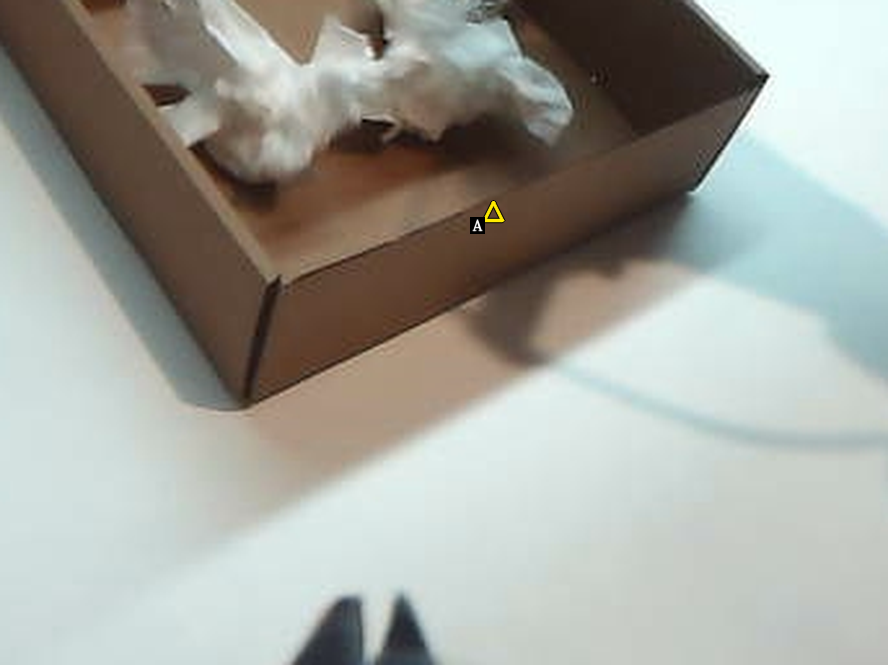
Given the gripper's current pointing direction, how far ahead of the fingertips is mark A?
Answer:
23.0 cm
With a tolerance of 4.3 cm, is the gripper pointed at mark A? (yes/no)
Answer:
no
